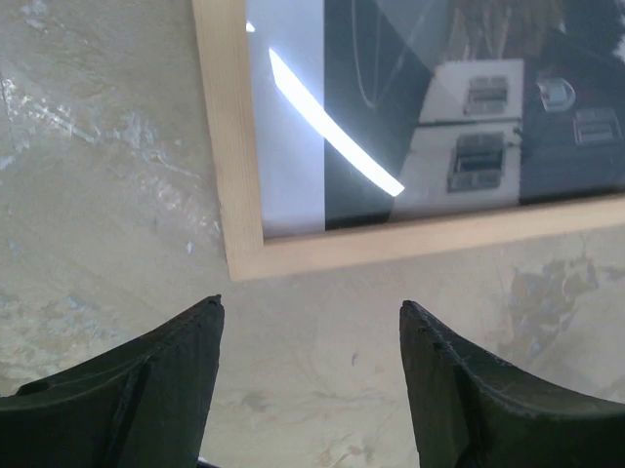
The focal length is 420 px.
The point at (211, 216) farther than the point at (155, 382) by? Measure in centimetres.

13.5

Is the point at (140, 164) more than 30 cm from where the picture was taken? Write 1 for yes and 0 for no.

0

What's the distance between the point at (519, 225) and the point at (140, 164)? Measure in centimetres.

21.8

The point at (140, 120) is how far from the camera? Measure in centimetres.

19.5

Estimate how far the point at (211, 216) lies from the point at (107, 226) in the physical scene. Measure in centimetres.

5.1

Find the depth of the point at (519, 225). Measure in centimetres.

25.4

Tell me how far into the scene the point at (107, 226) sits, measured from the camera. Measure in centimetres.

21.5

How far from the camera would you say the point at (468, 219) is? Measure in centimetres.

24.4

